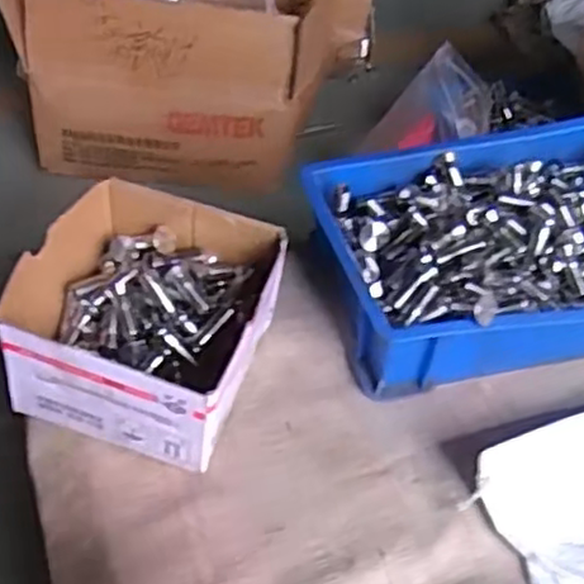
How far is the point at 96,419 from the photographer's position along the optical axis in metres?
0.488

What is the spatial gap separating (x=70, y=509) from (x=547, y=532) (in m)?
0.286

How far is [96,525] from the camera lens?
0.473 m

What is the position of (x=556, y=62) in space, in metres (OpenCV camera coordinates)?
(0.506, -0.438, 1.522)

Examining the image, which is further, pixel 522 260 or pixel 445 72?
pixel 445 72

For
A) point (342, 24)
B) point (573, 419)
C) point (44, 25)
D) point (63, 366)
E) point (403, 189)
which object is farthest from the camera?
point (342, 24)

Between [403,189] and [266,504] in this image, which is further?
[403,189]

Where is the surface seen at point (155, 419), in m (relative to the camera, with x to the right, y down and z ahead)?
(-0.078, 0.073, 0.467)

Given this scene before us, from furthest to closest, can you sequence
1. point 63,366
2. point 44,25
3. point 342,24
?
point 342,24, point 44,25, point 63,366

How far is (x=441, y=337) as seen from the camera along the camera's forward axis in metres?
0.506

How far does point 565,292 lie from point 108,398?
1.021ft

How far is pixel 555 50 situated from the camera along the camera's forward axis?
1.506m

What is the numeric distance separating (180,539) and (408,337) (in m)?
0.181

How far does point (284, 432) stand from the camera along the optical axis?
1.731ft

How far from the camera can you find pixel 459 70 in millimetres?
1036

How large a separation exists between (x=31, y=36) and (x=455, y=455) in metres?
0.796

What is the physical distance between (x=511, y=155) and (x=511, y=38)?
109.1cm

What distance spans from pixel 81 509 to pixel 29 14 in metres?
0.737

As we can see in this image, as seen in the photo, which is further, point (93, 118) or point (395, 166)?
point (93, 118)

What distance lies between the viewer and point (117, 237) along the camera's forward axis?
55.9cm

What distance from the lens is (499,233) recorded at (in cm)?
55.2

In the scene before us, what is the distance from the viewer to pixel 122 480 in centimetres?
49.5

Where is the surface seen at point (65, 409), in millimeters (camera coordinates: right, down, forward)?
(-136, 70, 489)
